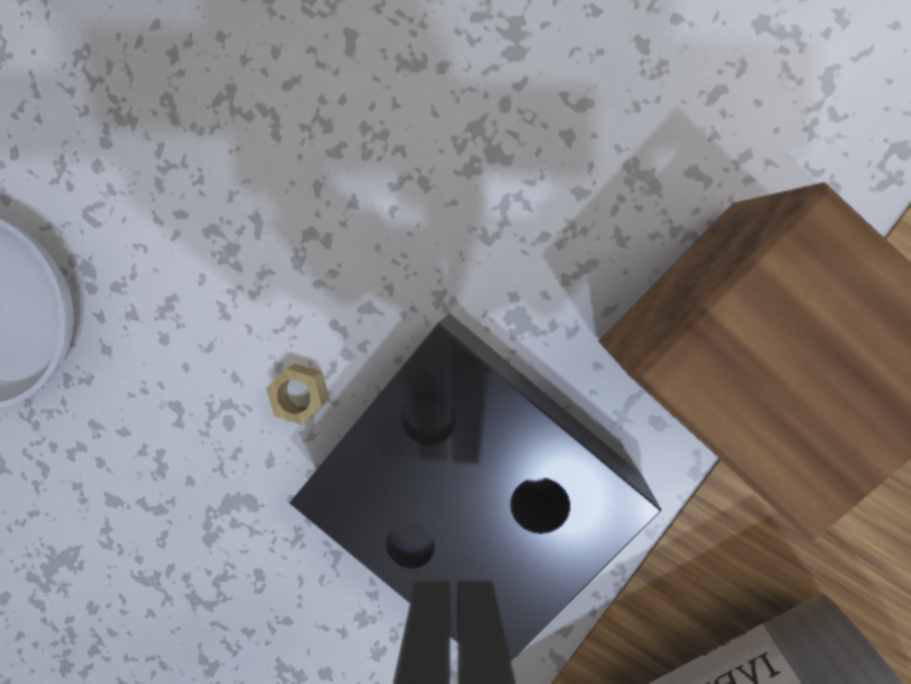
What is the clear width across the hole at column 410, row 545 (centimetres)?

1 cm

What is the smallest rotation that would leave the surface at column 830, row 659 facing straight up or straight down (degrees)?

77°

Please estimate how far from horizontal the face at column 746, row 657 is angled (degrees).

83°

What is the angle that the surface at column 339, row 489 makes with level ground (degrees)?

0°

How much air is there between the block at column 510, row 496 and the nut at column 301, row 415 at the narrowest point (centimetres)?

1 cm

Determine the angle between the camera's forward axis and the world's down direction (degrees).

11°

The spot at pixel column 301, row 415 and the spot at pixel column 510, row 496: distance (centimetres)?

6 cm

